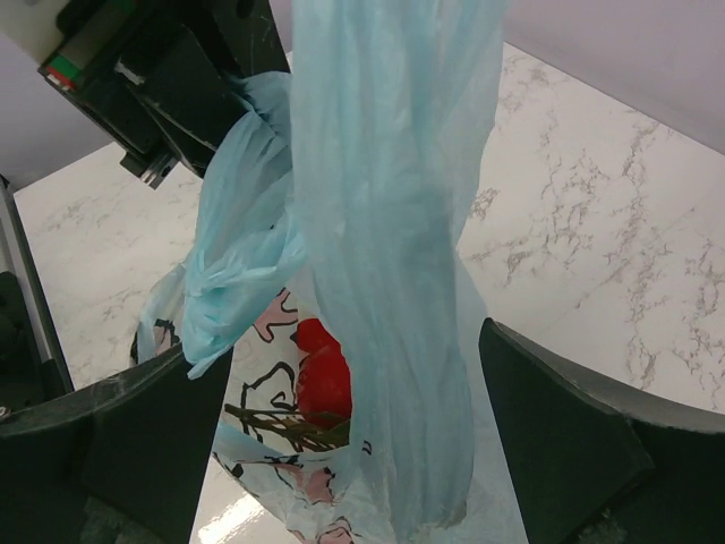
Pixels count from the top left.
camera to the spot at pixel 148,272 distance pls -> roughly 50.2 cm
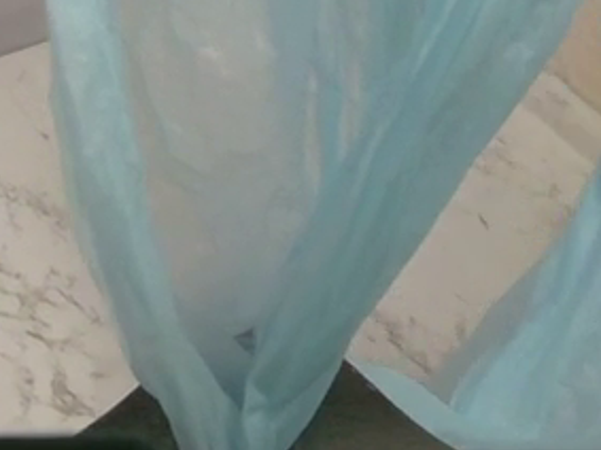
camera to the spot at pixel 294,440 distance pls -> roughly 8.1 cm
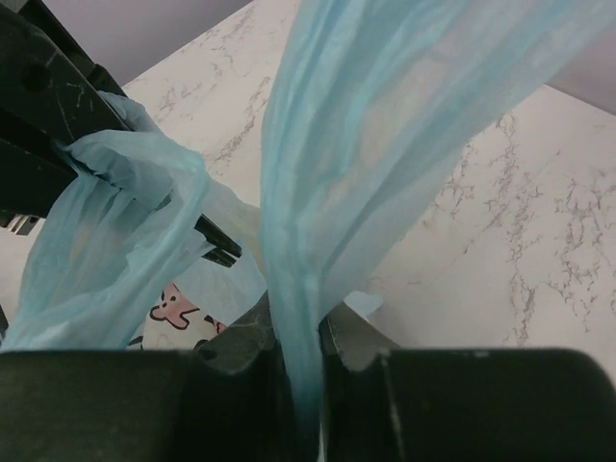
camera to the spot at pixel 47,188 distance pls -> roughly 11.8 cm
